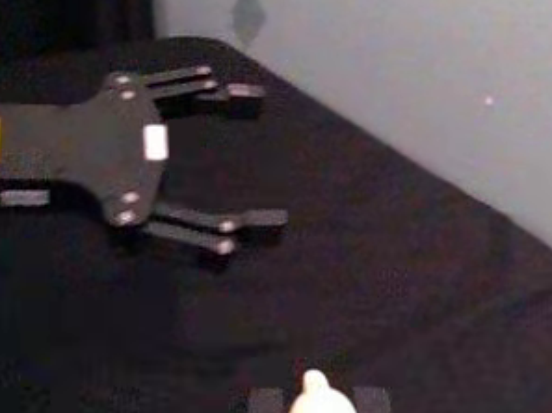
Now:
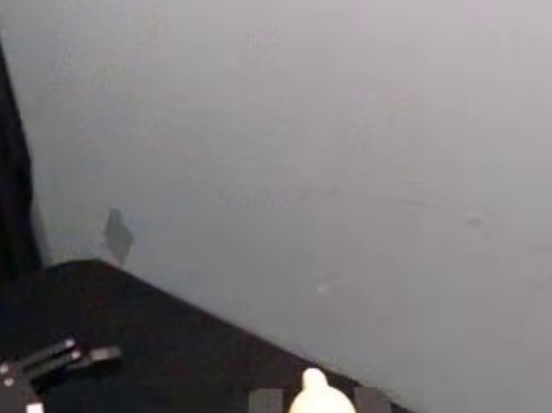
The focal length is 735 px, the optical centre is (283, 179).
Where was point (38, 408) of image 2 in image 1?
[159, 130]
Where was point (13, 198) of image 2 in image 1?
out of view
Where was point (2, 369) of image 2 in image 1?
[121, 79]
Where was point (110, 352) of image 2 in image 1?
[252, 90]
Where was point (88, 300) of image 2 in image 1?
hidden
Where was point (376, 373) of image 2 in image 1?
[530, 211]
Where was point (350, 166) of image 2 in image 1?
out of view
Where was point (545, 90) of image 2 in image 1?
out of view
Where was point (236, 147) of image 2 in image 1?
out of view
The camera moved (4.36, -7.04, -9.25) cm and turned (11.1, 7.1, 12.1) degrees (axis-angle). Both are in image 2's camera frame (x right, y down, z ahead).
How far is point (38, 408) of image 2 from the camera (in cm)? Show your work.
Match in image 1: (159, 130)
Lens distortion: small
Corrected for the turn = (159, 130) rotated by (-11.1, -7.1, -12.1) degrees = (69, 311)
Parallax in y = 311 − 408 = -97 px
Pixels from centre = 311 − 179 = 132 px
Depth = (focal length × move down − pixels from centre × move ahead) / parallax = (735 × (-7.04) − 132 × (-9.25)) / (-97) = (-5174.4 − (-1221)) / (-97) = -3953.4 / (-97) = 40.8 cm
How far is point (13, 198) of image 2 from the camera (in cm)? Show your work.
Match in image 1: out of view, so can't triangulate
Depth by eye ≈ 100.0 cm
